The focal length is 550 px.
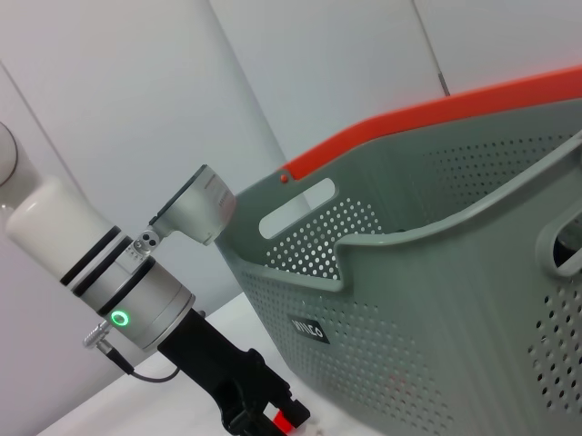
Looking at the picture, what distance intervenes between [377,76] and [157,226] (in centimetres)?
30.1

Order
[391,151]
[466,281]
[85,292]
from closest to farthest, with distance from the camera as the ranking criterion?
[466,281], [85,292], [391,151]

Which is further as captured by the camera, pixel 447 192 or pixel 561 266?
pixel 447 192

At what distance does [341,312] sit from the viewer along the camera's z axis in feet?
1.197

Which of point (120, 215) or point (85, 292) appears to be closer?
point (85, 292)

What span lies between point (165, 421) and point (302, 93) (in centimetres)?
43.3

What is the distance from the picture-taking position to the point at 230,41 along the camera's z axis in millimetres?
806

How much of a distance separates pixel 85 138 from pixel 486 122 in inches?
21.70

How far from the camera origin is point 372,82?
608 millimetres

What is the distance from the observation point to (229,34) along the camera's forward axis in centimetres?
79.9

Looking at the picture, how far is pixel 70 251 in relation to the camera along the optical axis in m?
0.404

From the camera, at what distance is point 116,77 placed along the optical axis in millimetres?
784

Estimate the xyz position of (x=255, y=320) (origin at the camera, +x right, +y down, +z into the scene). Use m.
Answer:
(-0.055, 0.135, 0.737)

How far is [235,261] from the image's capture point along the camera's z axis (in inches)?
18.82

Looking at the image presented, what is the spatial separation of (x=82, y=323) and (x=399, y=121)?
1.771 ft

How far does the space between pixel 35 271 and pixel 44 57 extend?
29.0cm

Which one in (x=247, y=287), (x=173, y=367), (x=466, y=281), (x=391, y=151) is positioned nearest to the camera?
(x=466, y=281)

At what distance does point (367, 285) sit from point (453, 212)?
283mm

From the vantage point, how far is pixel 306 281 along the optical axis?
37.5 cm

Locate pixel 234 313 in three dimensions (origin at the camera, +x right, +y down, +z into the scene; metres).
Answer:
(-0.090, 0.136, 0.790)

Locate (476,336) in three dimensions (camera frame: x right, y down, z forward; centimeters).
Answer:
(9.5, 6.2, 29.4)

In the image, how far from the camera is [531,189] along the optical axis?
0.277 m
